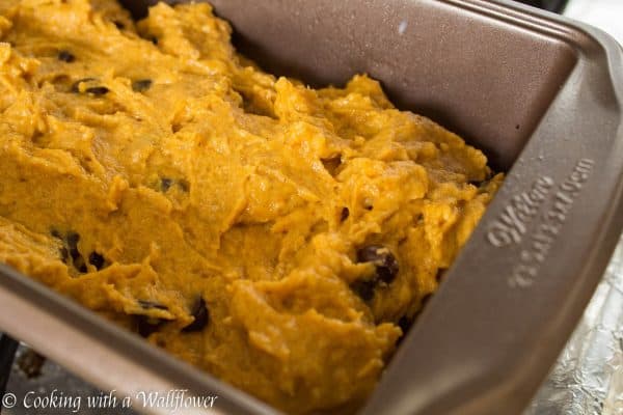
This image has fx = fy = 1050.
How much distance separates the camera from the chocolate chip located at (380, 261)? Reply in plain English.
About 0.244 m.
